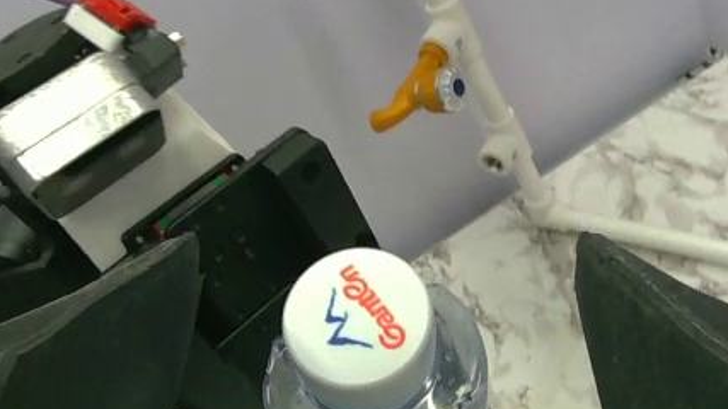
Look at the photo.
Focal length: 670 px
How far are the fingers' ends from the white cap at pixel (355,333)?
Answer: 0.021 m
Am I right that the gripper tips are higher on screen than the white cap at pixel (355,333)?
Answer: yes
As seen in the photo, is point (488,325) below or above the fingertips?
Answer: below
